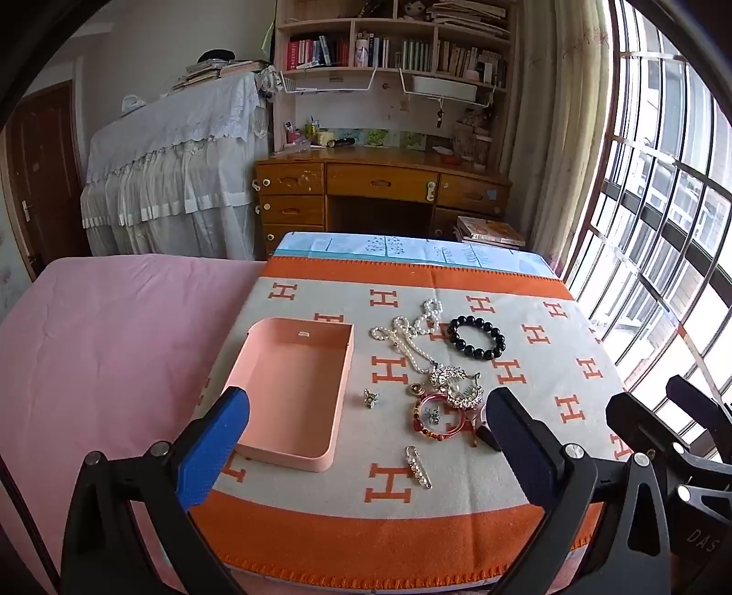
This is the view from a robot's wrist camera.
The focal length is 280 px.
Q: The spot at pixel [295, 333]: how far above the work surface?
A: approx. 3 centimeters
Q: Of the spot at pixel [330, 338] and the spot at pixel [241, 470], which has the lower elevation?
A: the spot at pixel [241, 470]
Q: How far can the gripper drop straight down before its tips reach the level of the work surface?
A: approx. 18 centimeters
